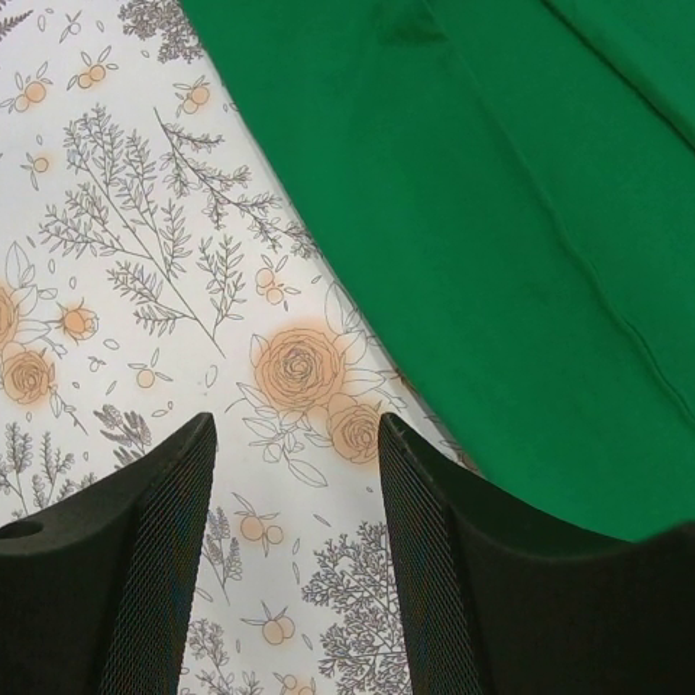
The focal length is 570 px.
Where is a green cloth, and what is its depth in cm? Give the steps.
Location: (542, 252)
Opposite edges: (378, 333), (655, 110)
Size in the image = sqrt((655 - 378)^2 + (333 - 110)^2) = 356 px
Actual size: about 16.4 cm
Depth = focal length * actual size / size in the image = 570 * 16.4 / 356 = 26.3 cm
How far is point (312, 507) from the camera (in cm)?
26.3
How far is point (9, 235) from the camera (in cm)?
30.1
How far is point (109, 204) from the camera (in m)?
0.295
